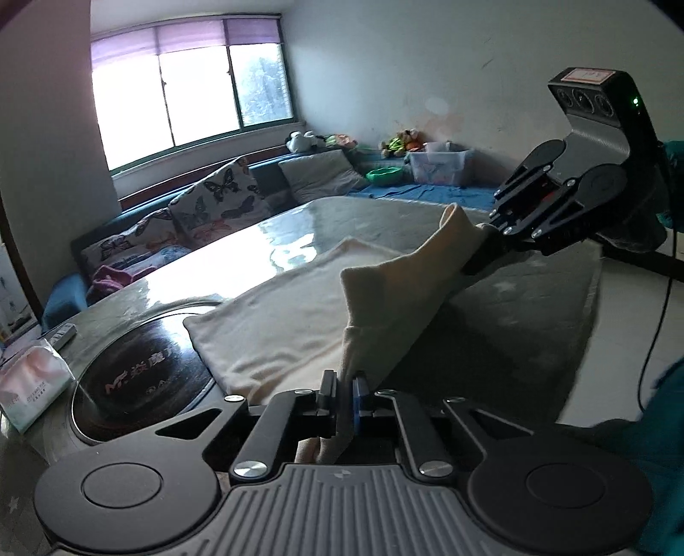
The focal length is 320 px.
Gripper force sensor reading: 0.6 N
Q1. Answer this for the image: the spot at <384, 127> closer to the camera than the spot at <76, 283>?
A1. nope

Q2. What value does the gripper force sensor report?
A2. The gripper force sensor reports 0.6 N.

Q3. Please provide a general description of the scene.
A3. The photo shows a living space in which a gripper in the foreground and a second gripper device at the right both hold a light-coloured cloth over a table. A dark circular panel is set into the table to the left of the cloth. Behind it are a sofa with patterned cushions, a window, and several toys beside a plastic bin.

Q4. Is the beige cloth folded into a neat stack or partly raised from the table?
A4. The beige cloth is partly raised from the table.

